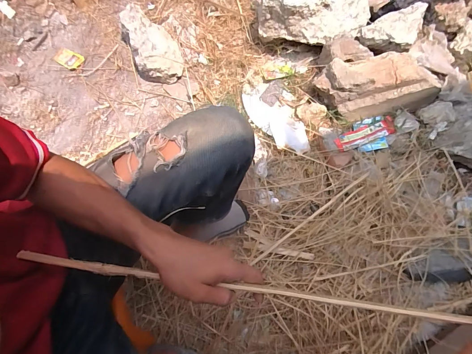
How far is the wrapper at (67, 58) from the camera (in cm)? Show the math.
Opposite edges: (57, 52), (81, 65)
Actual span ≈ 10.0 cm
Span in the image = √((81 - 57)² + (65 - 52)²) = 27 px
Focal length ≈ 290 px
Depth = focal length × actual span / span in the image = 290 × 10.0 / 27 = 107.4 cm
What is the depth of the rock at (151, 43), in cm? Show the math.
Opposite edges: (134, 3), (169, 84)
Actual span ≈ 31.7 cm
Span in the image = √((169 - 134)² + (84 - 3)²) = 88 px
Depth = focal length × actual span / span in the image = 290 × 31.7 / 88 = 104.5 cm
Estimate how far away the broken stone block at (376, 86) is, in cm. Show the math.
Opposite edges: (322, 97), (435, 75)
Actual span ≈ 36.6 cm
Span in the image = √((435 - 322)² + (97 - 75)²) = 115 px
Depth = focal length × actual span / span in the image = 290 × 36.6 / 115 = 92.3 cm
